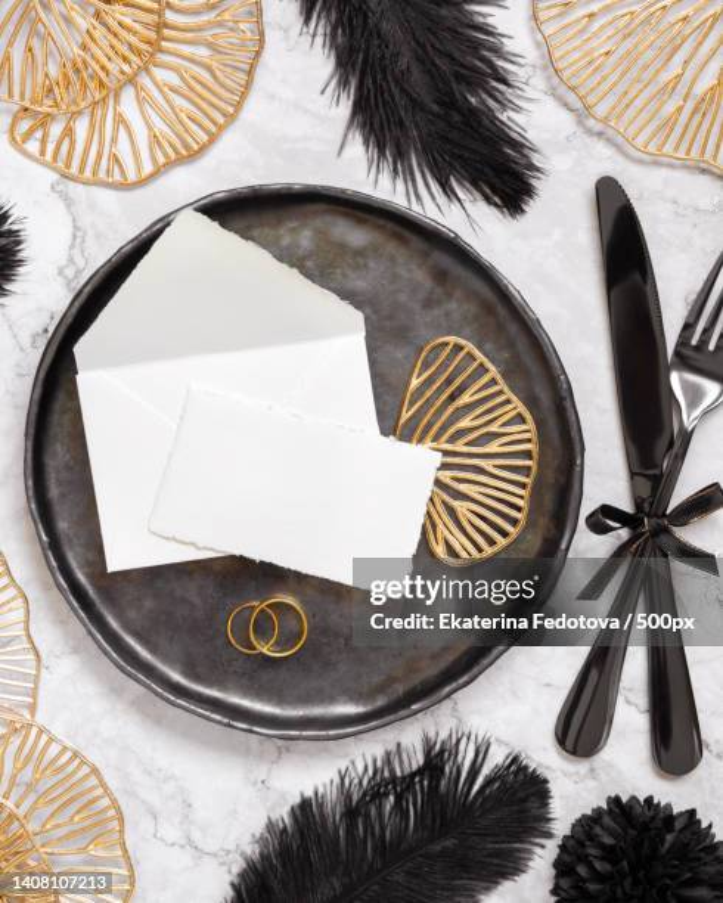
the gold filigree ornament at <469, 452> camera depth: 53.6 cm
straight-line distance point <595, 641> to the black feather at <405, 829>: 9.9 cm
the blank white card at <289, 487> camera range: 53.0 cm
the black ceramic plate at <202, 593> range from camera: 53.7 cm
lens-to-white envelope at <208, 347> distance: 53.0 cm
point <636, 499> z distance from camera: 54.4 cm
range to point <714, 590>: 55.2 cm
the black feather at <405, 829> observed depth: 53.2 cm
